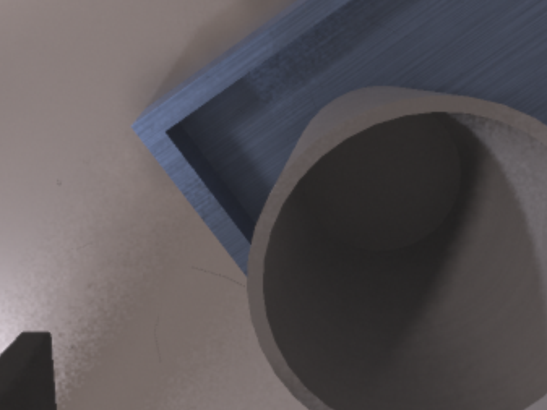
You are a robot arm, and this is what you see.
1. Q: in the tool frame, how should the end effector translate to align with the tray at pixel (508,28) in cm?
right 4.9 centimetres, up 5.7 centimetres
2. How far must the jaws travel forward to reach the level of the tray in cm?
8.5 centimetres
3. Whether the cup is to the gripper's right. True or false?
true
